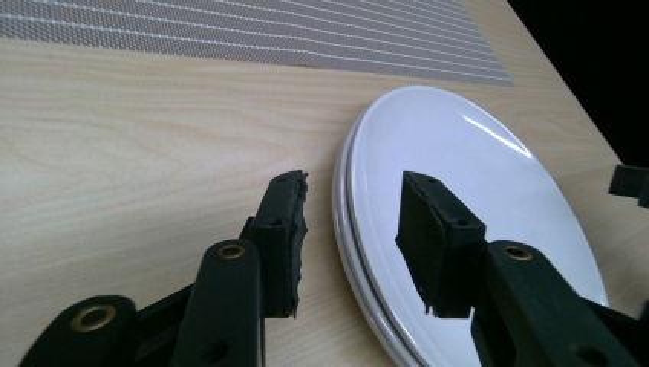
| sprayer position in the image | not visible |
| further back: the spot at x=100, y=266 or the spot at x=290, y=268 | the spot at x=100, y=266 |
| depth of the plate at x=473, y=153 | 25.8 cm |
